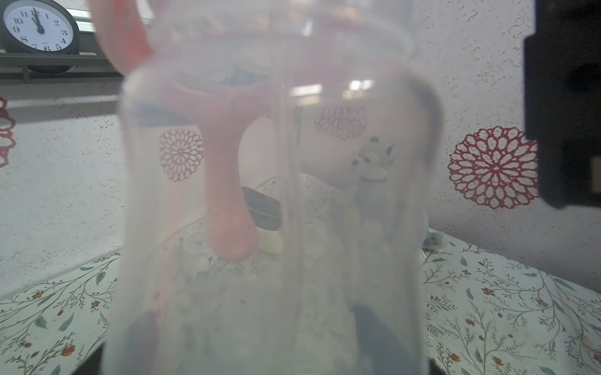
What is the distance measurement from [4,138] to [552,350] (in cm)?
88.4

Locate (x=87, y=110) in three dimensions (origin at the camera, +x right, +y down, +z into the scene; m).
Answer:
(-0.395, -0.135, 0.416)

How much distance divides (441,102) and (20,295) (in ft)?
2.96

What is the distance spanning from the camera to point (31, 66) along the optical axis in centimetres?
29.7

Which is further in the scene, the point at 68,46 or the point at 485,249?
the point at 485,249

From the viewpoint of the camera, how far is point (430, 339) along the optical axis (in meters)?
0.42

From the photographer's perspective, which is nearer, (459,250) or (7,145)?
(7,145)

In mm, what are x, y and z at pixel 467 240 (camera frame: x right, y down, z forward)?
(390, 115, 680)

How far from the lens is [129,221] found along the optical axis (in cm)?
34.1

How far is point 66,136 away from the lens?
1.321 feet

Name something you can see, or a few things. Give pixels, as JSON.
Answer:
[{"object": "clear baby bottle", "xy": [272, 226]}]

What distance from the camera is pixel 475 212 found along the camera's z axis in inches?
25.86

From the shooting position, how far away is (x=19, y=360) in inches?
11.76

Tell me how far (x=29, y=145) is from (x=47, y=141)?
25mm

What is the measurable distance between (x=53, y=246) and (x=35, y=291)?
78 millimetres

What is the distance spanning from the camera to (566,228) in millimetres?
584

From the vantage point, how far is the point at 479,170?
0.63 meters

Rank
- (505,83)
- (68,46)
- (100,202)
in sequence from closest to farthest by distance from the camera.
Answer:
(68,46) → (100,202) → (505,83)
